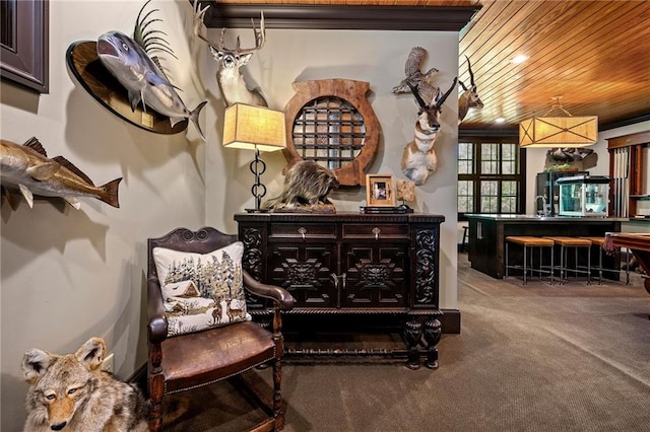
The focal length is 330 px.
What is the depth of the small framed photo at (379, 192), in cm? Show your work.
Opposite edges: (380, 174), (380, 206)
Physical size ≈ 24.9 cm
Apparent size = 206 - 174 = 32 px
Distance = focal length * physical size / apparent size = 330 * 24.9 / 32 = 256.8 cm
